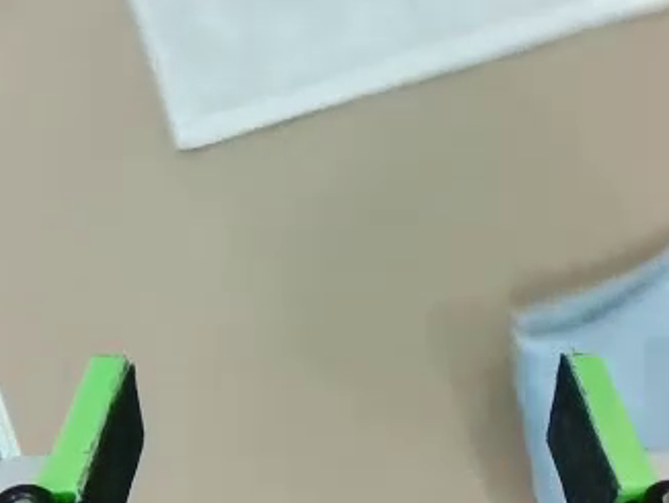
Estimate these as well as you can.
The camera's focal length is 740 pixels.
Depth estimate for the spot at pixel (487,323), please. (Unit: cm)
The camera is 43.5 centimeters from the spot at pixel (487,323).
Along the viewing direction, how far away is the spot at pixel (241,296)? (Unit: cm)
42.9 centimeters or so.
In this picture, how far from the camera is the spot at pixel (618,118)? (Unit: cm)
Maybe 44.4 centimeters.
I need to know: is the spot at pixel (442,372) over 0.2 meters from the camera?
Yes
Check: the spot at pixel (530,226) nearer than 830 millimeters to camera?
Yes
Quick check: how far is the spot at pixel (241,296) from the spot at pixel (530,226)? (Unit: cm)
17.7 centimeters or so.
